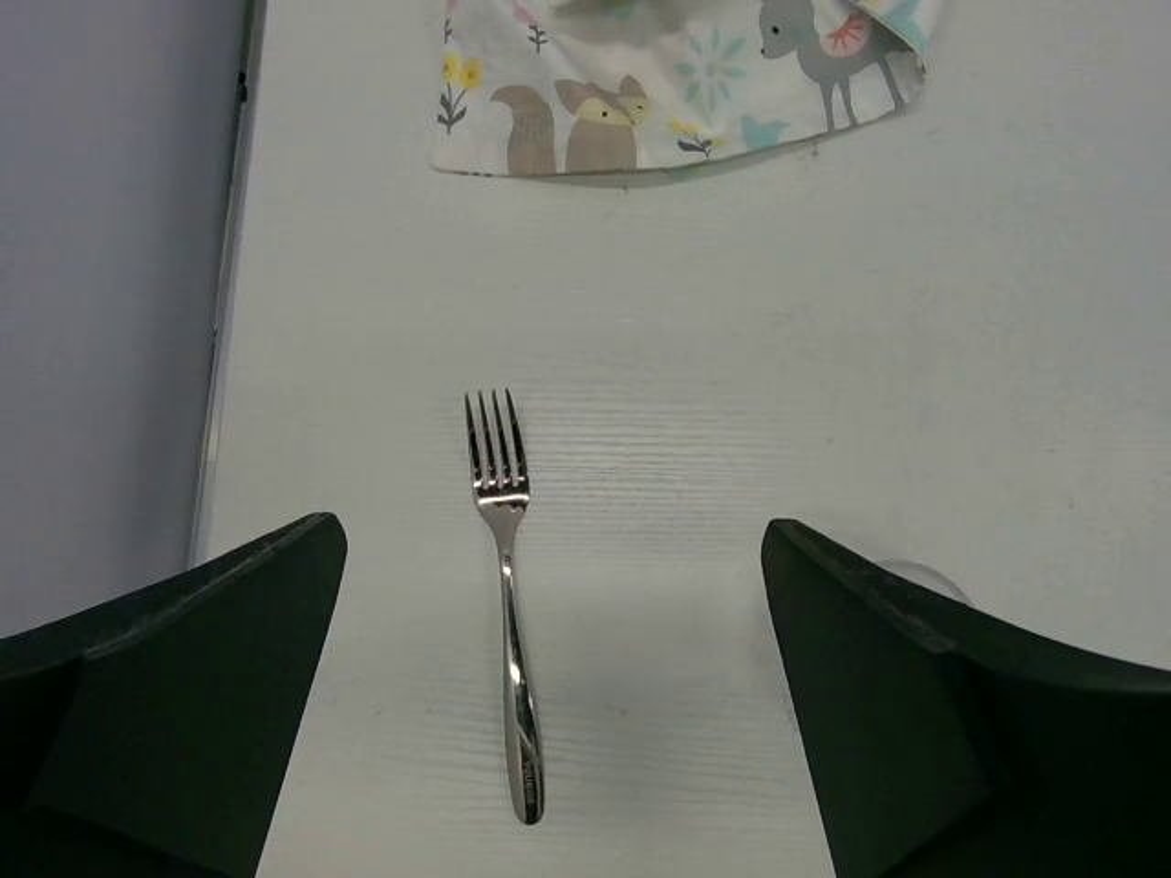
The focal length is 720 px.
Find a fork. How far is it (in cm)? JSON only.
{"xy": [507, 604], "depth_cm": 32.7}
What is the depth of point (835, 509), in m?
0.327
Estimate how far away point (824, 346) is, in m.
0.338
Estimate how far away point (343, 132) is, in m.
0.367
